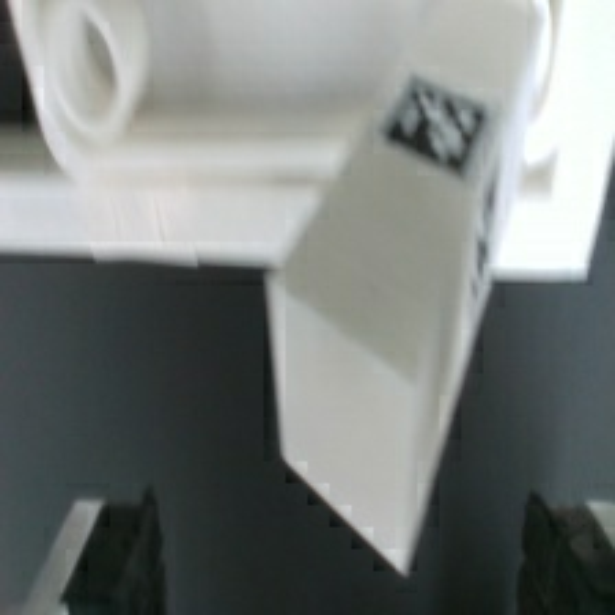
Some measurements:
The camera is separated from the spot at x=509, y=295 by 22.7cm.
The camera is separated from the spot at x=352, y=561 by 30.3cm.
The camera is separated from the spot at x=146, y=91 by 20.4cm.
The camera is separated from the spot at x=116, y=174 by 19.3cm.
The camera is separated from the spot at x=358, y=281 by 8.3cm.
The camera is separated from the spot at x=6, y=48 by 20.7cm.
